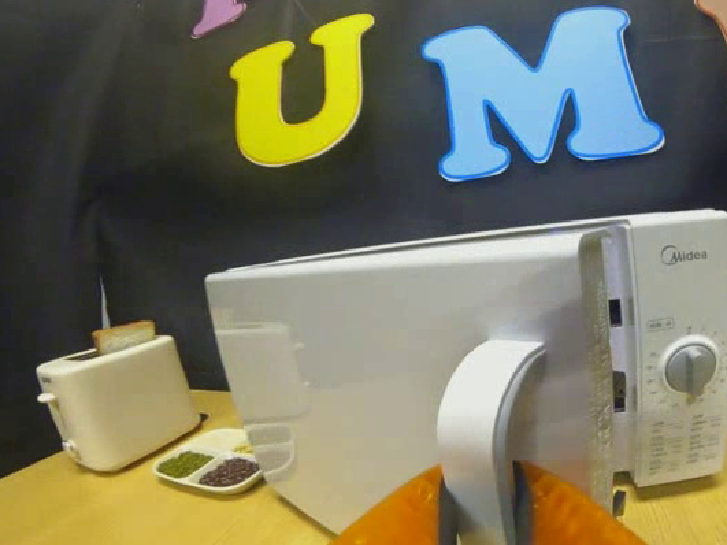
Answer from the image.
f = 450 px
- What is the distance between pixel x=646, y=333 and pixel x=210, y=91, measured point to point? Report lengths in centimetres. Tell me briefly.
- Around 93.2 centimeters, point to point.
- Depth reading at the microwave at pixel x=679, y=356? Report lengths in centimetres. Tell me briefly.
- 23.4 centimeters from the camera.
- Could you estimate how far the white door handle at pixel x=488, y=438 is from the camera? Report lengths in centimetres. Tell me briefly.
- The camera is 10.2 centimeters from the white door handle at pixel x=488, y=438.
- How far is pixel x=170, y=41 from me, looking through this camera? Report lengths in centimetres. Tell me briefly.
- Looks like 91.7 centimeters.
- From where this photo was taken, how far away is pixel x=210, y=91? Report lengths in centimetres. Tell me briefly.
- Close to 84.5 centimeters.
